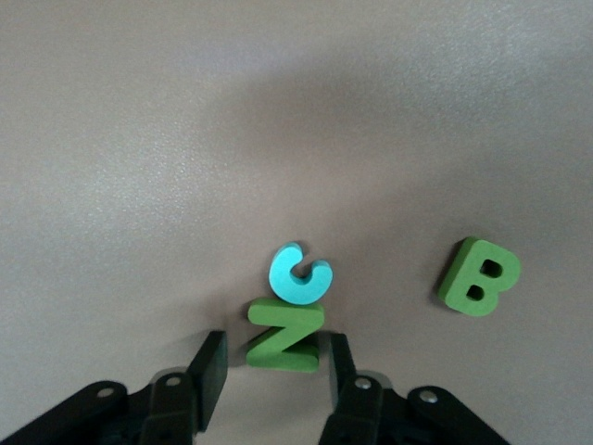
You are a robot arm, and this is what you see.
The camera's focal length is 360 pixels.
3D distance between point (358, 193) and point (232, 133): 5.6 centimetres
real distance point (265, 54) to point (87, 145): 7.8 centimetres
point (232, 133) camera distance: 14.1 centimetres
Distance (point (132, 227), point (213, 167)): 4.2 centimetres
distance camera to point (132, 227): 14.8 centimetres
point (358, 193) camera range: 14.7 centimetres
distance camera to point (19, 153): 14.0 centimetres
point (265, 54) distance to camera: 13.5 centimetres
